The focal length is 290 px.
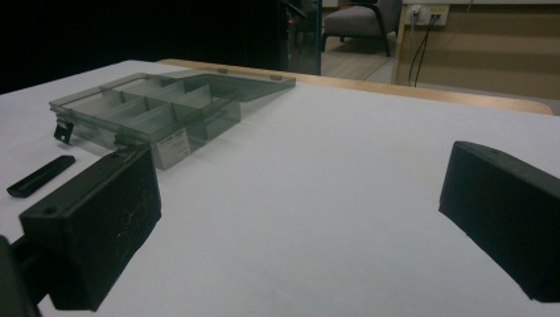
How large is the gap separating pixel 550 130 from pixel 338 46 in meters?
3.571

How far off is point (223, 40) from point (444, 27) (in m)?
0.960

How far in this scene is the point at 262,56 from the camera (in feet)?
5.066

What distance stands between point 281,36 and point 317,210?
1500mm

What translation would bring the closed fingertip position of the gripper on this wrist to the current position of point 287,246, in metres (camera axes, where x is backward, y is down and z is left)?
(-0.076, 0.049, 0.003)

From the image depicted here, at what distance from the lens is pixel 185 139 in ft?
0.943

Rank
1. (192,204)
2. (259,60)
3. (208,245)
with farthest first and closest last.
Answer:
(259,60) → (192,204) → (208,245)

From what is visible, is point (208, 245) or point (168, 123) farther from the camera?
point (168, 123)

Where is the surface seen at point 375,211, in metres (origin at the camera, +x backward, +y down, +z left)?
(-0.206, 0.038, -0.070)

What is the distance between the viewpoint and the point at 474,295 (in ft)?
0.496

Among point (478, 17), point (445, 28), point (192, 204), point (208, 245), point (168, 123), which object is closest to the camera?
point (208, 245)

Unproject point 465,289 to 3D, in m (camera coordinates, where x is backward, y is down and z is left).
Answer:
(-0.154, 0.071, -0.101)

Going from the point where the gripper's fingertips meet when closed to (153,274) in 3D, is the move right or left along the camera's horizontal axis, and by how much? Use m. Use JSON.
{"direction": "left", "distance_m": 0.087}

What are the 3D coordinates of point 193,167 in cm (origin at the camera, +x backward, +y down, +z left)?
(-27.8, 0.8, 8.3)

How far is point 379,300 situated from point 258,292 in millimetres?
66

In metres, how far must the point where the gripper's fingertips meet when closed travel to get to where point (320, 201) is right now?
0.111

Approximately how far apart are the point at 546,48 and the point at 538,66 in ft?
0.214

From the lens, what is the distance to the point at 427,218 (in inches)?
7.78

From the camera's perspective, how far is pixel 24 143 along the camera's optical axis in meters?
0.345

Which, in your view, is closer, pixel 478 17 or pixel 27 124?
pixel 27 124

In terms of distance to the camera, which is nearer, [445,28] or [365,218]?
[365,218]

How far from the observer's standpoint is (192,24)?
108.1 cm

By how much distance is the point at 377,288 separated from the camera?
0.158 m

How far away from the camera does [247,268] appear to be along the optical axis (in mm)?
176

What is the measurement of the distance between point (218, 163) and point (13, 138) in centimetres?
29.0

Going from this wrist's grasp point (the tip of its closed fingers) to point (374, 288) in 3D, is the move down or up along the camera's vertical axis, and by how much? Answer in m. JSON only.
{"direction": "down", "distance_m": 0.064}

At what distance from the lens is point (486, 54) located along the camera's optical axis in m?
1.167
